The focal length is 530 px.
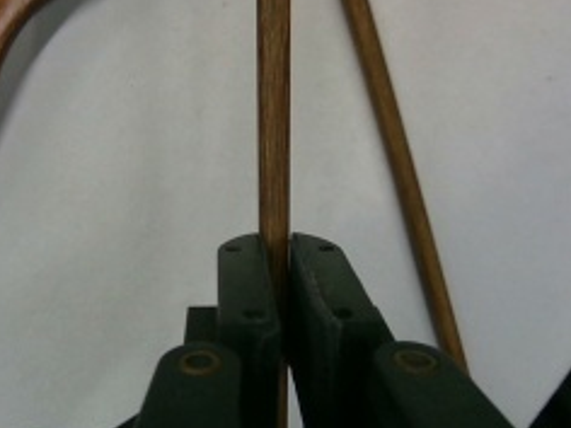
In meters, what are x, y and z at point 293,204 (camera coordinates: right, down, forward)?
(0.002, -0.003, 0.149)

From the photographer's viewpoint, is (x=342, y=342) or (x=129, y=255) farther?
(x=129, y=255)

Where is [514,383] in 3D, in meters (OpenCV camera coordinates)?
(0.065, 0.049, 0.155)

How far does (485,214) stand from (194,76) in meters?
0.09

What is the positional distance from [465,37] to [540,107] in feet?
0.10

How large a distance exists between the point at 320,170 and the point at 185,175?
0.04 m

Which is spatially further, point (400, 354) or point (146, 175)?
point (146, 175)

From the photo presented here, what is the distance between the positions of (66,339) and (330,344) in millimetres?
92

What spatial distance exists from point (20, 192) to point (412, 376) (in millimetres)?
116

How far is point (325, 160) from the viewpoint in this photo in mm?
152

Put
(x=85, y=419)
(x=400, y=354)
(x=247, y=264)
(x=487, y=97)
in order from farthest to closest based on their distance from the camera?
(x=487, y=97)
(x=85, y=419)
(x=247, y=264)
(x=400, y=354)

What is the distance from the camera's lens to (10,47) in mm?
140

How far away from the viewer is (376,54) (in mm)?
152

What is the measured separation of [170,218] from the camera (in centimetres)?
14.4

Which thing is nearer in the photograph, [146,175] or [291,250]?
[291,250]

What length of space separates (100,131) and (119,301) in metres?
0.05

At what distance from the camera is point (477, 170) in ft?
0.52

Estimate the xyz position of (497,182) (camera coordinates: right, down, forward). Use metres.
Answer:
(0.061, -0.009, 0.159)

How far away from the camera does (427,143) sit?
0.513 feet

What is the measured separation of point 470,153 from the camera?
0.519 feet

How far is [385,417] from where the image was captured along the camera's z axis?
0.07m

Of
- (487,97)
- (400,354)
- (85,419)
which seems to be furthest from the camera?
(487,97)

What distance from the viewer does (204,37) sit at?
14.9 centimetres
